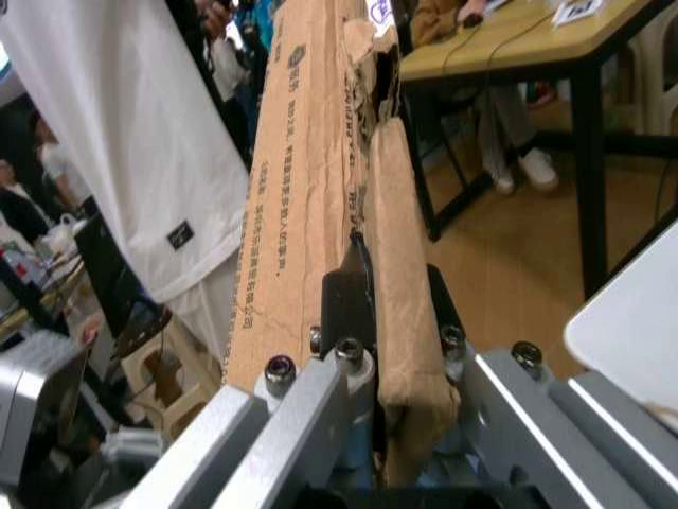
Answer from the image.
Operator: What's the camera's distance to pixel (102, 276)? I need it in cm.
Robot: About 147.8 cm.
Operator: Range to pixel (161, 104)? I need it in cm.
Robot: About 68.5 cm.
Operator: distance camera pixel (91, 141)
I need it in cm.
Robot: About 67.0 cm.
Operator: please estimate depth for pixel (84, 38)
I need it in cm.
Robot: About 62.5 cm.
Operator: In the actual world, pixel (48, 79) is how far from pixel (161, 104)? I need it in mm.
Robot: About 197 mm.
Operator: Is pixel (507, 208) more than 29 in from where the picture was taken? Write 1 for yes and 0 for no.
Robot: 1
